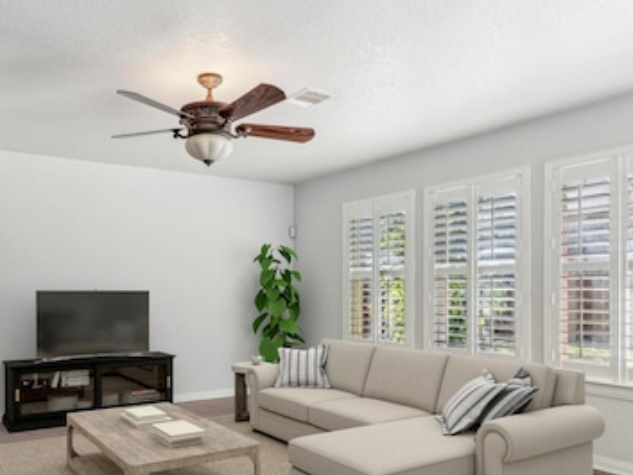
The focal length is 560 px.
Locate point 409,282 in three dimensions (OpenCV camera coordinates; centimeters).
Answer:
(94, 49, 608)

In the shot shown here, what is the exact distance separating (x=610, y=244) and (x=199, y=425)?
329cm

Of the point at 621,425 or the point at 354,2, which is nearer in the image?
the point at 354,2

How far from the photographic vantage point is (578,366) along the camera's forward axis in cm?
470

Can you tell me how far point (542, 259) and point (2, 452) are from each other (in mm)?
4744

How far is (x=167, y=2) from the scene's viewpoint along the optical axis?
9.21 ft

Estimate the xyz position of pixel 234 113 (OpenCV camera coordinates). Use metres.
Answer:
(-0.50, -0.71, 3.35)

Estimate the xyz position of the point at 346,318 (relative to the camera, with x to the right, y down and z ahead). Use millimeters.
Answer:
(339, 979, 6817)

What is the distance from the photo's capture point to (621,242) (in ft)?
14.7

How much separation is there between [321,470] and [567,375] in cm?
172

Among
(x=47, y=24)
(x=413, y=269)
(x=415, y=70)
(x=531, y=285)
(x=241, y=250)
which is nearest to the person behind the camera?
(x=47, y=24)

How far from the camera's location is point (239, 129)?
3662mm

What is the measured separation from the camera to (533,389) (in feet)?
11.6

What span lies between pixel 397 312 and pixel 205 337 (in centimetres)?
233

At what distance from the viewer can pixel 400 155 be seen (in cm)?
628

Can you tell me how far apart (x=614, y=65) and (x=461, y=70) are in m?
0.94

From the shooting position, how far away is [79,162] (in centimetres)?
595

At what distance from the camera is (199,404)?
20.7 ft

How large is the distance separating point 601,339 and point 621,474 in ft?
3.21

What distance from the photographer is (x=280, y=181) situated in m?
7.55

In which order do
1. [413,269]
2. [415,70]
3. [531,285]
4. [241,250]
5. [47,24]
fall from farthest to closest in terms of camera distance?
1. [241,250]
2. [413,269]
3. [531,285]
4. [415,70]
5. [47,24]

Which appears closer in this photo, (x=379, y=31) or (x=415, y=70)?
(x=379, y=31)

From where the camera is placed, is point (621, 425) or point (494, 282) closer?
point (621, 425)
